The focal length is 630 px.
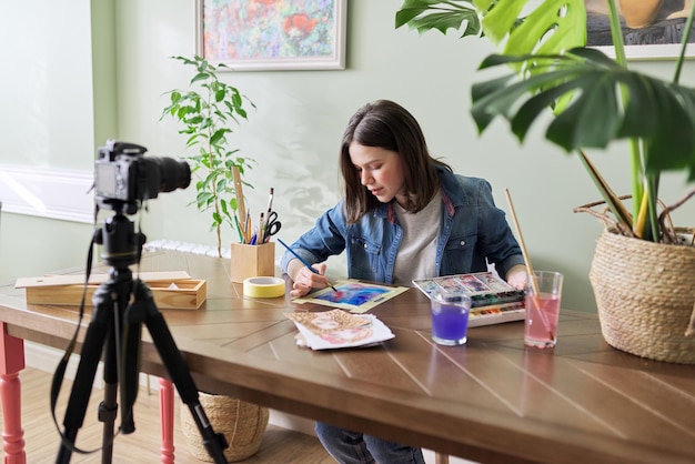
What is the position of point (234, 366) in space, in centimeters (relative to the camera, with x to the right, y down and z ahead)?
(-20, 24, 110)

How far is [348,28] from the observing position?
2.25 metres

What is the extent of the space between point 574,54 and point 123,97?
7.47 ft

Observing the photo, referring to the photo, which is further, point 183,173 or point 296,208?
point 296,208

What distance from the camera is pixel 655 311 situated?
1104 millimetres

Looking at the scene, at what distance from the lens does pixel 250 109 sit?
2.51 meters

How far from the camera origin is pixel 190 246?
2.64 meters

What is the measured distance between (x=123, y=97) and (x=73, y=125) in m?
0.25

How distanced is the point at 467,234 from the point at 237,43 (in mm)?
1289

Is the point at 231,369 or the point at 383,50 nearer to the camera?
the point at 231,369

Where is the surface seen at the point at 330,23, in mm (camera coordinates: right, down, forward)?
(-62, -752, 2262)

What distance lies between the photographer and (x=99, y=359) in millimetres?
1143

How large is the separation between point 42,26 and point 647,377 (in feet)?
9.20

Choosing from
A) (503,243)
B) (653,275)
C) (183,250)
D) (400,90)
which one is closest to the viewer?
(653,275)

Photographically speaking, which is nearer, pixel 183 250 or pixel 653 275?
pixel 653 275

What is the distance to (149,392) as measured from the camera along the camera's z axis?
274cm

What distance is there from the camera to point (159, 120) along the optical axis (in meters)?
2.67

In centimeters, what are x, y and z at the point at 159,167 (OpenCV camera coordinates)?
(-34, -12, 112)

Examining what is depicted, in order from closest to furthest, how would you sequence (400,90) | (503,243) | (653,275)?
(653,275)
(503,243)
(400,90)

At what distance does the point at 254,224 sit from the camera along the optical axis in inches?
97.5

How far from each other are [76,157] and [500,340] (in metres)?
2.24

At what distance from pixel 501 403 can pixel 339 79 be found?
1606 mm

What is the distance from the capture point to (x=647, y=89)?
2.61ft
